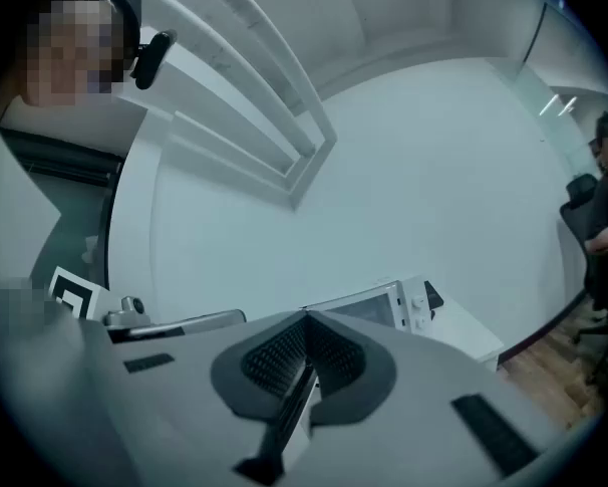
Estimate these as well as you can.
Operator: Please report the distance between the lens and the microwave at pixel column 372, row 306.
Robot: 65.1 centimetres
Operator: what is distance of the spot at column 281, row 239 to the camera
Robot: 93.6 centimetres
Operator: Which has the larger distance to the camera, the spot at column 336, row 264 or the spot at column 406, row 297?
Robot: the spot at column 336, row 264
Operator: How far does the camera sit from the spot at column 388, row 212?
Robot: 86.9 centimetres
Operator: Which of the spot at column 371, row 217 or the spot at column 229, row 191 is the shorter distance from the camera?
Robot: the spot at column 229, row 191
Operator: If you measured straight from the spot at column 281, row 239 to the spot at column 336, row 264 with a ruler, what would you get?
Robot: 40.3 centimetres
Operator: How far apart, point to point, are the spot at column 347, row 193 and the microwave at pixel column 372, row 306?
Robot: 73.4 centimetres
